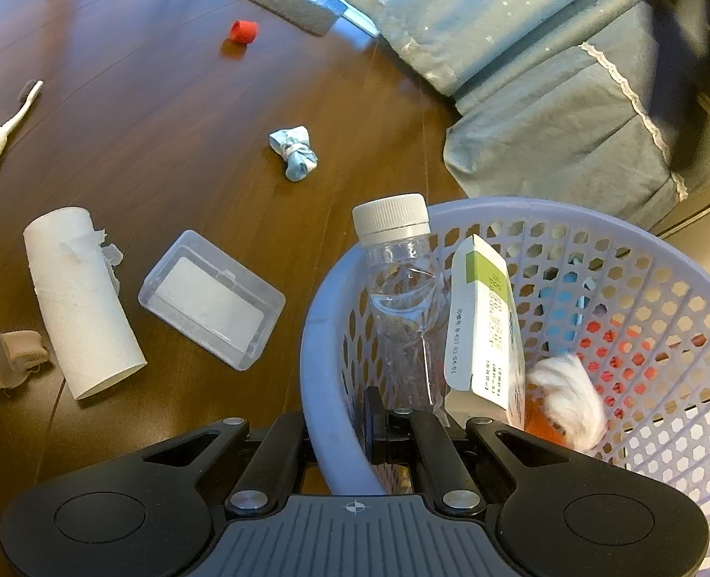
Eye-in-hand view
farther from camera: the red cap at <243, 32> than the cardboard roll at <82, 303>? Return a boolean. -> True
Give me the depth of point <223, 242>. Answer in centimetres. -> 24.3 cm.
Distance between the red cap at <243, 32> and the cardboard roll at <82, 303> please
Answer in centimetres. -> 43.4 cm.
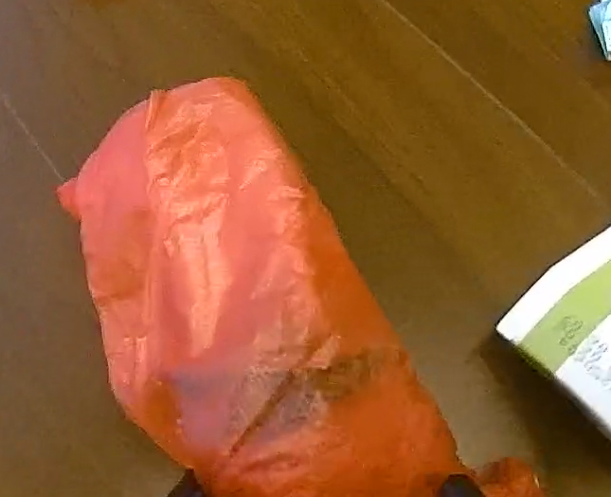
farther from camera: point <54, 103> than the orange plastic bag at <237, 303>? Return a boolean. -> True
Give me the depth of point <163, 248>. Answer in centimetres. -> 13.2 cm.
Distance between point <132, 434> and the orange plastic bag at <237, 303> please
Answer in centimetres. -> 9.0 cm.
